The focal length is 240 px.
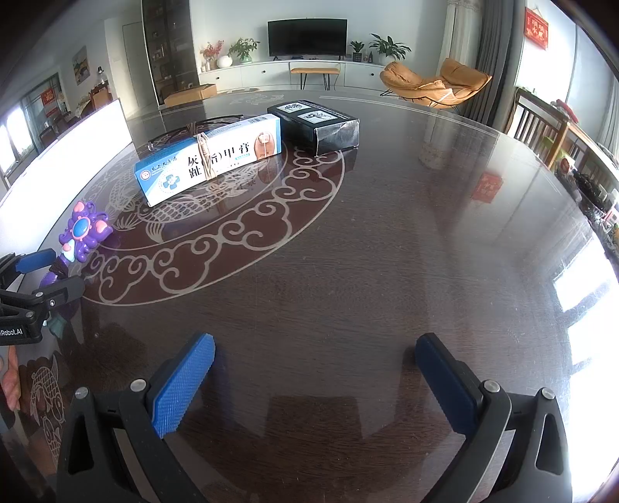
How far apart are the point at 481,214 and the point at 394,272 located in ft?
0.41

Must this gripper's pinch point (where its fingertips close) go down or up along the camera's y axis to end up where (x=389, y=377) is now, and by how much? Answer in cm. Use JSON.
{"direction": "down", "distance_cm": 1.9}

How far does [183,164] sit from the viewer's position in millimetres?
176

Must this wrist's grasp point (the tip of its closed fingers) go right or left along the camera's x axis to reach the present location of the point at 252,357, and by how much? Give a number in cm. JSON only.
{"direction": "left", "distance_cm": 3.2}

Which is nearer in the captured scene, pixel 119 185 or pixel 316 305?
pixel 316 305

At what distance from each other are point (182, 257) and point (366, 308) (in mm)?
125

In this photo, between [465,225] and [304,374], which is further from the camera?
[465,225]

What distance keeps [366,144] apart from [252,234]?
18.1 cm

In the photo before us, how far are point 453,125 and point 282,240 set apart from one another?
429 millimetres

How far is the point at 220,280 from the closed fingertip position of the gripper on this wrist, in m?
0.06

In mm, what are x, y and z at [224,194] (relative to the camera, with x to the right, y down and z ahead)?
(-76, -60, 187)

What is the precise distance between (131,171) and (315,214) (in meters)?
0.27

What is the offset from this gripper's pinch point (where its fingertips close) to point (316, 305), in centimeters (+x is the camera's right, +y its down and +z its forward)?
(0.1, -1.5, -0.1)

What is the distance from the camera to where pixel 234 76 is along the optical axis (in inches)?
81.87

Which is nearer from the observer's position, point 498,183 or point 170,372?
point 170,372

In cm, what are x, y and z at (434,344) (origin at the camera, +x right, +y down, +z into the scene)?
(5.4, 3.5, 9.3)

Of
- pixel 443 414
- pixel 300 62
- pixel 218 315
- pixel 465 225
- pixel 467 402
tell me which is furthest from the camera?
pixel 300 62

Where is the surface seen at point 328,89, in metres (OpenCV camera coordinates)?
(0.163, -1.954, 2.106)

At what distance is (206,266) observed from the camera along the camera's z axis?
14.3 cm

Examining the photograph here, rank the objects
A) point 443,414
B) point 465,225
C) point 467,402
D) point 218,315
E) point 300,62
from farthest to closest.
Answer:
point 300,62 → point 465,225 → point 218,315 → point 443,414 → point 467,402

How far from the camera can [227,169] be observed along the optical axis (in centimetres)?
20.8

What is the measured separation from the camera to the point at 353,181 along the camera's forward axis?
0.652ft

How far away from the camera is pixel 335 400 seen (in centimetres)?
9.8

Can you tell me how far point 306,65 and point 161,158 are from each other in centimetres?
274.8

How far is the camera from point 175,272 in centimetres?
14.0

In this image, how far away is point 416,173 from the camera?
8.43 inches

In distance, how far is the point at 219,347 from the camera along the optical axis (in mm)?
113
